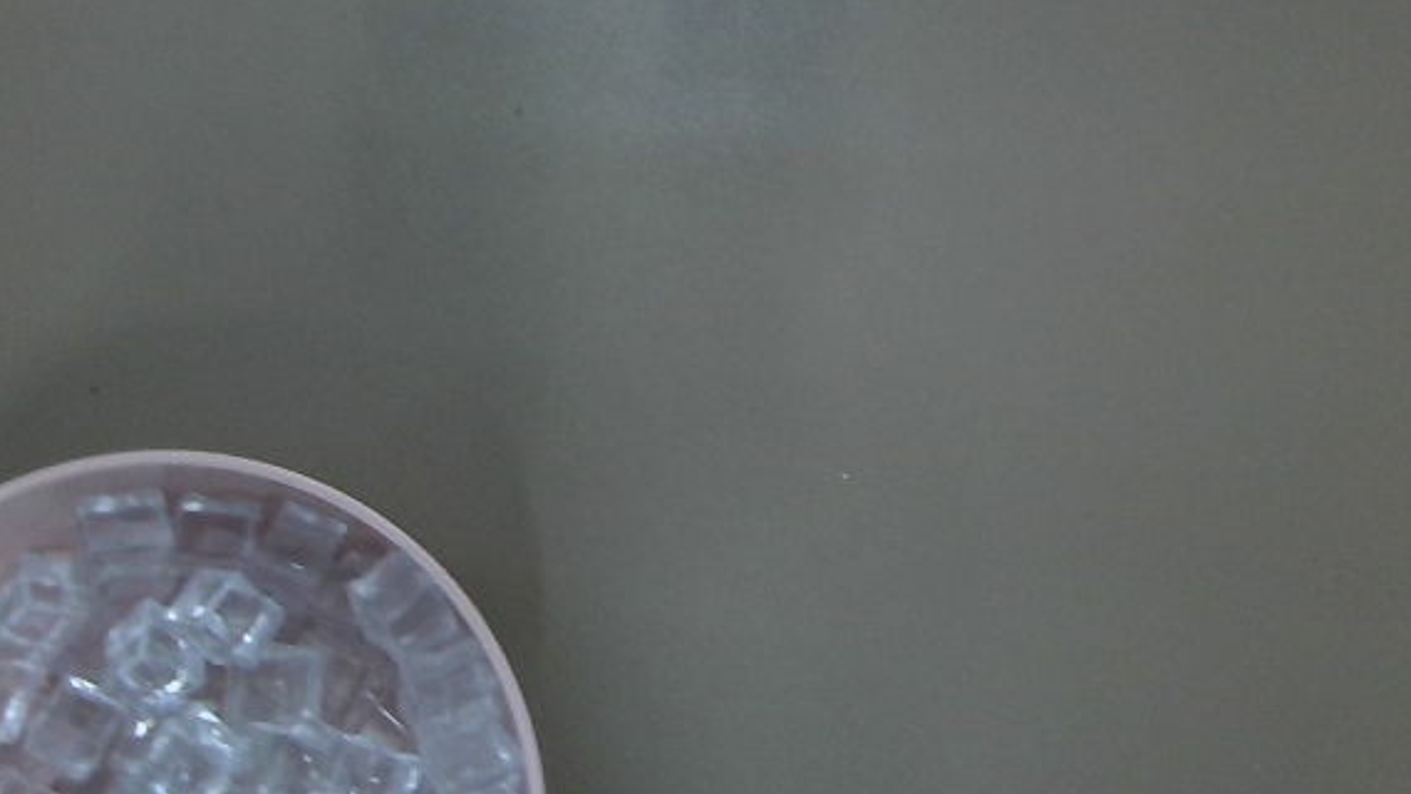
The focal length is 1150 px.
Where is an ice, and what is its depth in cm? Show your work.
Location: (73, 735)
Edges: (50, 766), (101, 689)
Size in the image = √((101 − 50)² + (766 − 689)²) = 92 px
Real size ≈ 2.6 cm
Distance from the camera = focal length × real size / size in the image = 1150 × 2.6 / 92 = 32.5 cm
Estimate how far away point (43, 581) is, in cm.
32.8
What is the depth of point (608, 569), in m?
0.391
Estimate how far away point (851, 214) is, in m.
0.407
